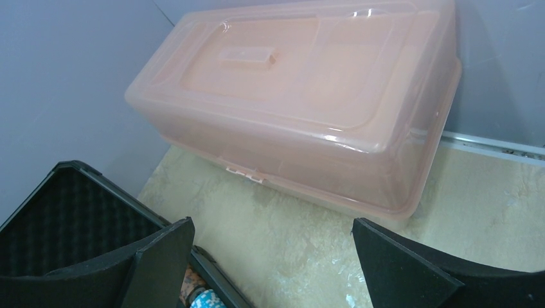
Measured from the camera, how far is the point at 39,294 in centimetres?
5.1

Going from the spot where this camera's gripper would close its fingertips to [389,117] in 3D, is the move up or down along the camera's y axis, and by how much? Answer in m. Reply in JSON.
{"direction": "up", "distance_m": 0.068}

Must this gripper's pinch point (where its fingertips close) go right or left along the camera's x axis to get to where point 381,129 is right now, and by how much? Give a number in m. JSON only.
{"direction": "right", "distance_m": 0.084}

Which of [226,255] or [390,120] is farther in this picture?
[226,255]

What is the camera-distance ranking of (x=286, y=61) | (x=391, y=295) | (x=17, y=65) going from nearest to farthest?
(x=391, y=295), (x=286, y=61), (x=17, y=65)

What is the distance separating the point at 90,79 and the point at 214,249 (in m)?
0.376

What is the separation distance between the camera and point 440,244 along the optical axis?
343 mm

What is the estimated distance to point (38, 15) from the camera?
0.421 meters

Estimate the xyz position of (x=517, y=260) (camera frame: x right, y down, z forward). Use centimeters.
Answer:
(26.7, 11.5, 30.7)

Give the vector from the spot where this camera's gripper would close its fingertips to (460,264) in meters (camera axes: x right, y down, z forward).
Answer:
(0.056, -0.005, -0.065)

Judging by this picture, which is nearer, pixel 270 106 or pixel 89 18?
pixel 270 106

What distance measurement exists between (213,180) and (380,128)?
39.4 centimetres

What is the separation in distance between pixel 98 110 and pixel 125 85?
0.231ft

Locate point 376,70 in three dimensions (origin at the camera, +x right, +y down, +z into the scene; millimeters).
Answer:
(86, -75, 242)

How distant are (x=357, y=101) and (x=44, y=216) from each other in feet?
1.550

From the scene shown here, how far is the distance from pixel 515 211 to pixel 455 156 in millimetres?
95

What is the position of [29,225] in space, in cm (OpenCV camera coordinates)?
(-36.6, 10.1, 40.7)

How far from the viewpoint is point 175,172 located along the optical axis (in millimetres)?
606

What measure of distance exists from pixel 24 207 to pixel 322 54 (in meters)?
0.459

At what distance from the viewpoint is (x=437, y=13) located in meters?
0.262

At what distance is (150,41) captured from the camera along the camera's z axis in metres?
0.560

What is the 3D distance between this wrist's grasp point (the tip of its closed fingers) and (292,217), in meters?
0.304

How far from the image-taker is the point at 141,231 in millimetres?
449

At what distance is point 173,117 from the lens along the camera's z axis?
1.218ft

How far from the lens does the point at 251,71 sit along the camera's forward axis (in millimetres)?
315

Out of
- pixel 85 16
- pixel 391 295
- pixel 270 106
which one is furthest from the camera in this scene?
pixel 85 16
